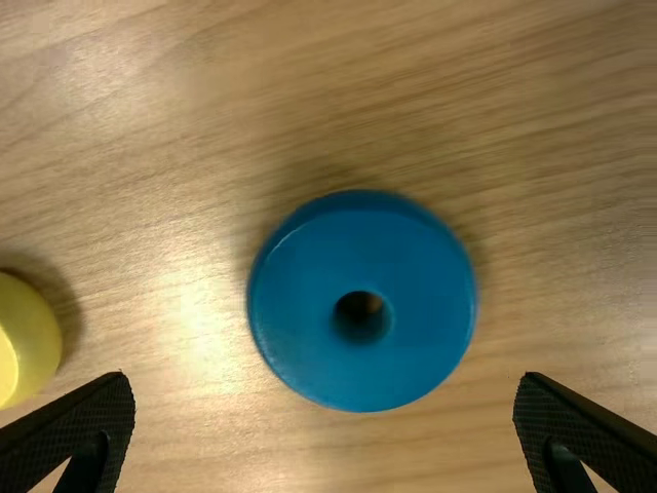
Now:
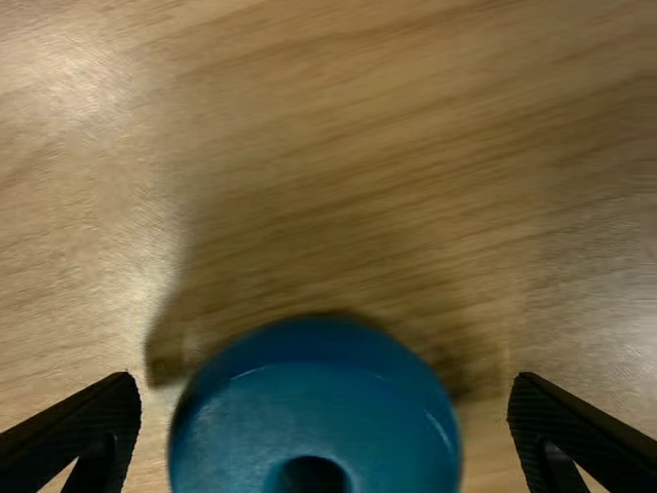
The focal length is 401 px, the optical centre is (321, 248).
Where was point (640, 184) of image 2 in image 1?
[624, 90]
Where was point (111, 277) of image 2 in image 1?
[207, 161]
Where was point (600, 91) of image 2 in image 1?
[593, 13]
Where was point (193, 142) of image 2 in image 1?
[278, 53]
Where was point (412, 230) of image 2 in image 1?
[441, 126]
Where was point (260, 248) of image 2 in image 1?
[323, 138]
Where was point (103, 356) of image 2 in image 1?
[194, 227]
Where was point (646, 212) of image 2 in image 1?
[629, 113]
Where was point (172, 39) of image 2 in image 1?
out of view
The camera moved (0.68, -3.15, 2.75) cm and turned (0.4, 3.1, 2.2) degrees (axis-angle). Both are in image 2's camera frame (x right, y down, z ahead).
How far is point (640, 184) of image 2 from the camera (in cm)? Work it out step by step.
In image 1: (624, 90)
Lens distortion: small
Corrected for the turn = (624, 90) rotated by (-0.4, -3.1, -2.2) degrees = (585, 88)
Shift in y = 88 - 184 = -96 px
Pixels from centre = 88 - 248 = -160 px
Depth = (focal length * move down - pixels from centre * move ahead) / shift = (401 * (-3.15) - (-160) * 2.75) / (-96) = (-1263.15 - (-440)) / (-96) = -823.15 / (-96) = 8.6 cm
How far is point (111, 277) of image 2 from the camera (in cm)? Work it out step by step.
In image 1: (207, 161)
Lens distortion: small
Corrected for the turn = (207, 161) rotated by (-0.4, -3.1, -2.2) degrees = (180, 167)
Shift in y = 167 - 277 = -110 px
Pixels from centre = 167 - 248 = -81 px
Depth = (focal length * move down - pixels from centre * move ahead) / shift = (401 * (-3.15) - (-81) * 2.75) / (-110) = (-1263.15 - (-222.75)) / (-110) = -1040.4 / (-110) = 9.5 cm
